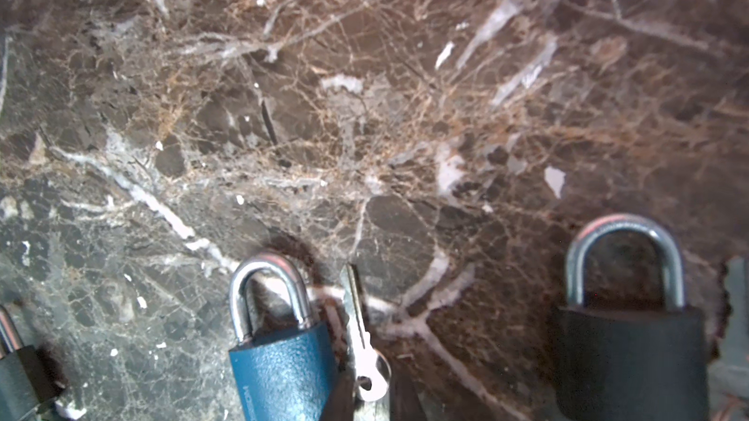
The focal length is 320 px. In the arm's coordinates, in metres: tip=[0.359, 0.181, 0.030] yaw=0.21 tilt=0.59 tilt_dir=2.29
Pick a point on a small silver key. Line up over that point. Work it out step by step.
Small silver key: at (362, 345)
Going straight down, the gripper lands at: (376, 369)
Error right in the picture ≈ -0.005 m
Error up in the picture ≈ 0.007 m
Picture right, in the arm's axes = (cos(yaw), sin(yaw)) = (cos(0.21), sin(0.21)) = (0.978, 0.208)
Picture up, in the arm's axes = (-sin(yaw), cos(yaw)) = (-0.208, 0.978)
Move = error right × picture right + error up × picture up = -0.005 × (0.978, 0.208) + 0.007 × (-0.208, 0.978) = (-0.006, 0.006) m
Target = tip + move = (0.359, 0.181) + (-0.006, 0.006) = (0.353, 0.187) m
Length of the move = √((-0.006)² + 0.006²) = 0.008 m
Lined up already (within 0.02 m)? 0.008 < 0.02, so yes
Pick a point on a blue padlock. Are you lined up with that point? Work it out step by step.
Blue padlock: at (282, 384)
Going straight down, the gripper lands at: (376, 369)
Error right in the picture ≈ -0.027 m
Error up in the picture ≈ -0.002 m
Picture right, in the arm's axes = (cos(yaw), sin(yaw)) = (cos(0.21), sin(0.21)) = (0.978, 0.208)
Picture up, in the arm's axes = (-sin(yaw), cos(yaw)) = (-0.208, 0.978)
Move = error right × picture right + error up × picture up = -0.027 × (0.978, 0.208) + (-0.002) × (-0.208, 0.978) = (-0.026, -0.008) m
Target = tip + move = (0.359, 0.181) + (-0.026, -0.008) = (0.333, 0.173) m
Length of the move = √((-0.026)² + (-0.008)²) = 0.027 m
Lined up (within 0.02 m)? 0.027 ≥ 0.02, so no
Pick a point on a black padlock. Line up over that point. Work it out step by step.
Black padlock: at (630, 365)
Going straight down, the gripper lands at: (376, 369)
Error right in the picture ≈ 0.068 m
Error up in the picture ≈ 0.013 m
Picture right, in the arm's axes = (cos(yaw), sin(yaw)) = (cos(0.21), sin(0.21)) = (0.978, 0.208)
Picture up, in the arm's axes = (-sin(yaw), cos(yaw)) = (-0.208, 0.978)
Move = error right × picture right + error up × picture up = 0.068 × (0.978, 0.208) + 0.013 × (-0.208, 0.978) = (0.064, 0.027) m
Target = tip + move = (0.359, 0.181) + (0.064, 0.027) = (0.423, 0.208) m
Length of the move = √(0.064² + 0.027²) = 0.069 m
Lined up already (within 0.02 m)? 0.069 ≥ 0.02, so no
